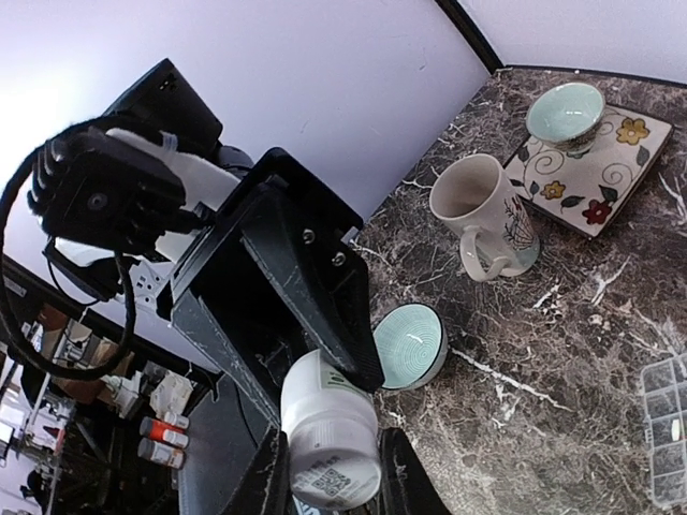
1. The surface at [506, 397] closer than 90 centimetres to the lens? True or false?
True.
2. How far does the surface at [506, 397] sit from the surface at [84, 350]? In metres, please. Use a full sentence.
A straight line from the surface at [84, 350] to the surface at [506, 397] would be 0.970 metres long.
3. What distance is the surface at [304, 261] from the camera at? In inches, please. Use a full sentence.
From the viewpoint of this photo, the surface at [304, 261] is 5.6 inches away.
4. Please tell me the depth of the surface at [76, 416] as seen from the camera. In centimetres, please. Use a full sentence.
In camera coordinates, the surface at [76, 416] has a depth of 269.7 centimetres.
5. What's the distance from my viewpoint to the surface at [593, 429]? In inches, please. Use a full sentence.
The depth of the surface at [593, 429] is 10.2 inches.
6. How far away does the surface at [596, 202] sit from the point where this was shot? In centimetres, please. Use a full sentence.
From the lens, the surface at [596, 202] is about 36.5 centimetres away.
